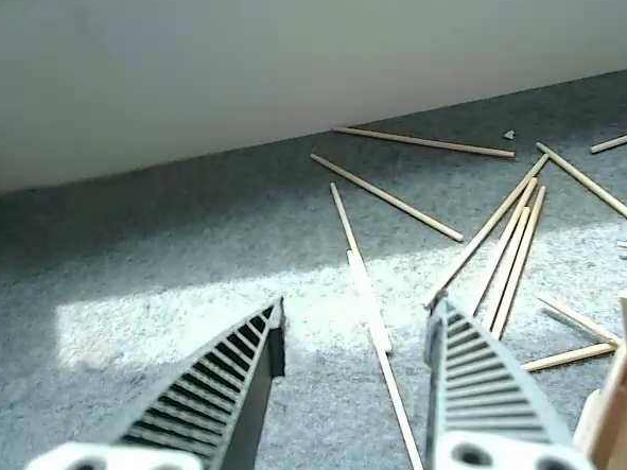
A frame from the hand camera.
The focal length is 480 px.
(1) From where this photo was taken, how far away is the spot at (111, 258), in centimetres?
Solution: 46 centimetres
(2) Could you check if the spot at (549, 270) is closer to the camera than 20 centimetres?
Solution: no
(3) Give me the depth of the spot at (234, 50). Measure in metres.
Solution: 0.47 metres
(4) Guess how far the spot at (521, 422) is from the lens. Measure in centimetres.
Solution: 8 centimetres
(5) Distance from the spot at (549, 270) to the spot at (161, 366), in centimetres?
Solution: 30 centimetres
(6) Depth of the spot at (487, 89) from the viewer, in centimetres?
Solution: 51 centimetres
